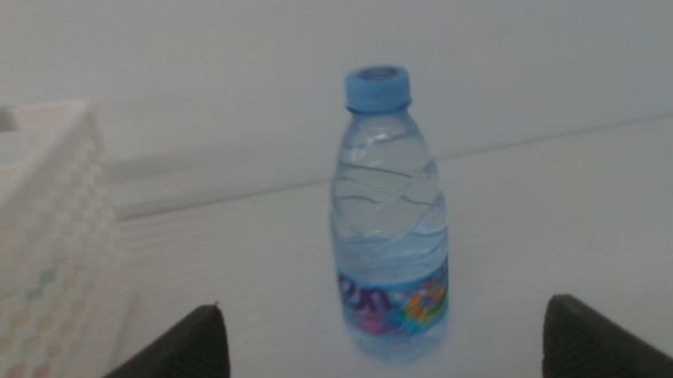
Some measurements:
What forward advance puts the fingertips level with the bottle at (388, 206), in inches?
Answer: 6 in
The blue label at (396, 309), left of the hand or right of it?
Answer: right
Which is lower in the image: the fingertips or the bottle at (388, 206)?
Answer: the fingertips
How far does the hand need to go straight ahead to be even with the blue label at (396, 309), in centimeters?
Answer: 14 cm
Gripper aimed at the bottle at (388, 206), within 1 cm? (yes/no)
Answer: no
